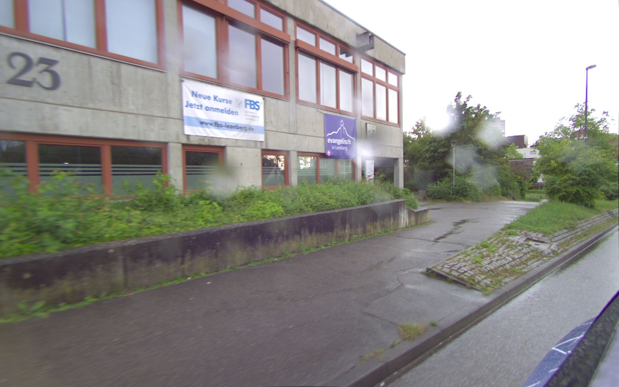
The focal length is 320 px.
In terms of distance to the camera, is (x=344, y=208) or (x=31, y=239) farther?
(x=344, y=208)

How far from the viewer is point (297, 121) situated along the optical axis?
10009 millimetres

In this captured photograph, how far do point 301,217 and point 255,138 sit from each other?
327 cm

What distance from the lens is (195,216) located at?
551 centimetres

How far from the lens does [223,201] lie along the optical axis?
6.46 meters

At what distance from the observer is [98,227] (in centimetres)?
412

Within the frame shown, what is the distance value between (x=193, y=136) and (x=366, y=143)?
25.2 feet

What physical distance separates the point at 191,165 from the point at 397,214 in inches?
235

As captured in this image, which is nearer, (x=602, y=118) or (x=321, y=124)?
(x=321, y=124)

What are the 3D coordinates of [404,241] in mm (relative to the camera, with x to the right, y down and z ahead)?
(2405, 1191, 7751)

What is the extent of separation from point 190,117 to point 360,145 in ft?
24.0

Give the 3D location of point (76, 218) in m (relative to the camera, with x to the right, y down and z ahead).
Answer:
(-2.88, 0.35, 4.03)

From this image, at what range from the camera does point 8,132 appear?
5121 millimetres

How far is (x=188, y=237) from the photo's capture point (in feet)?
15.2

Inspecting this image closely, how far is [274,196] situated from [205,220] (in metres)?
1.83

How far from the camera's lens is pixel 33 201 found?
436 centimetres

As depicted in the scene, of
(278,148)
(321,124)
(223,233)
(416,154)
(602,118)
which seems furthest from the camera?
(602,118)

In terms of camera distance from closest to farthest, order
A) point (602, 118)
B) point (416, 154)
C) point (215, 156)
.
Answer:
point (215, 156) → point (416, 154) → point (602, 118)

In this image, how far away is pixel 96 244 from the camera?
3.97m

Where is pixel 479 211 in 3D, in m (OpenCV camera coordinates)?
(7.92, 0.94, 14.55)

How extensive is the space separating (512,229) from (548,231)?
3.21 feet

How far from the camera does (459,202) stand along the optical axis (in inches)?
761
